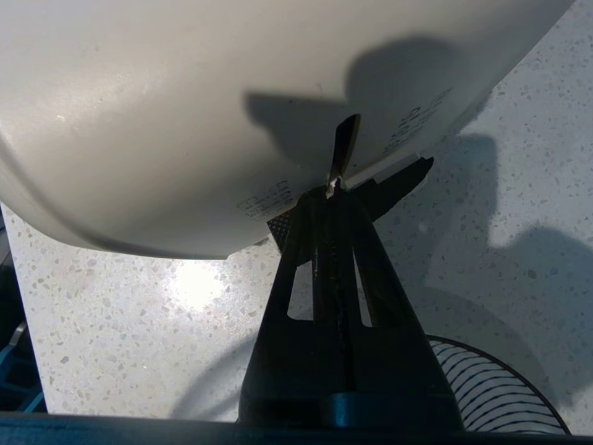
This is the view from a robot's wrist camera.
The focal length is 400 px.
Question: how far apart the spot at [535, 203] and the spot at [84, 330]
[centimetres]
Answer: ~26.4 centimetres.

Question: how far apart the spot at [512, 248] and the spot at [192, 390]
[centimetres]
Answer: ~19.6 centimetres.

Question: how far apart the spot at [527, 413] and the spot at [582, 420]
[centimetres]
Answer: ~4.7 centimetres.

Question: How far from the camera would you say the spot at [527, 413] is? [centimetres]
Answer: ~19.9 centimetres.

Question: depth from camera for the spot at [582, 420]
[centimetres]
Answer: ~21.8 centimetres.

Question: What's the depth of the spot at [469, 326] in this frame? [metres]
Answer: ~0.221 metres.

